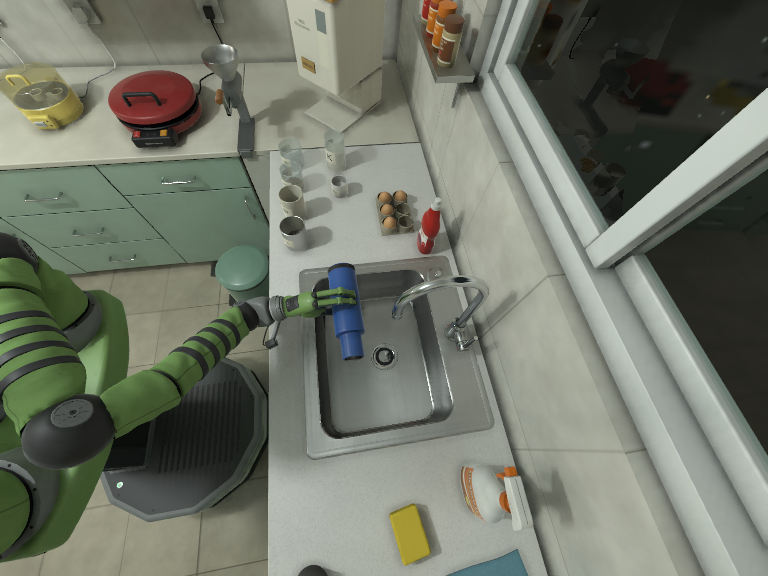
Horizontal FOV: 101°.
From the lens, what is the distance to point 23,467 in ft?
1.84

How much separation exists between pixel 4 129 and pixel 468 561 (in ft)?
6.83

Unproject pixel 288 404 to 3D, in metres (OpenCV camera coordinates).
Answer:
(-0.249, 0.303, 0.822)

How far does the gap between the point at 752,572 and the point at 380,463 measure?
0.61m

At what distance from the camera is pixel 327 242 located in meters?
1.05

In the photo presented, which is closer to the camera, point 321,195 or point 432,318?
point 432,318

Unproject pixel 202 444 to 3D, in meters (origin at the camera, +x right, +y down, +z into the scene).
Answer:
(-0.722, 0.623, 1.256)

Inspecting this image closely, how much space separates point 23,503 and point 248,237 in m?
1.33

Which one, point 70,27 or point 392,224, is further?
point 70,27

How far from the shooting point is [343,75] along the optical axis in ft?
3.64

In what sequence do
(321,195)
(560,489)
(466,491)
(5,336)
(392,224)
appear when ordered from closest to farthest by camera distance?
(5,336), (560,489), (466,491), (392,224), (321,195)

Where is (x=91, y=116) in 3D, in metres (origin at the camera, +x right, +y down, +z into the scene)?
(-1.162, -0.681, 1.254)

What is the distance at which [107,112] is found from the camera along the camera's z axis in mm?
1269

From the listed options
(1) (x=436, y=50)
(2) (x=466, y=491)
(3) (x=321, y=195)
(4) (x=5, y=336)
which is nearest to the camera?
(4) (x=5, y=336)

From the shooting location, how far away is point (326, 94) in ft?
4.61

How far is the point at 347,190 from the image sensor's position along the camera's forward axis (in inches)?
44.64

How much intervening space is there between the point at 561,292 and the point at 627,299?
9.7 cm

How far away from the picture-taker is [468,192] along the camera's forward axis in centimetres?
90.9

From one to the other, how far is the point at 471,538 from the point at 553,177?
0.81 meters

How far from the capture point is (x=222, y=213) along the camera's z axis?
4.963ft

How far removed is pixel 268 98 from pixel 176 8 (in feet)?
1.52

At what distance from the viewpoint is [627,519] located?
476 millimetres

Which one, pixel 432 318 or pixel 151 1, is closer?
pixel 432 318
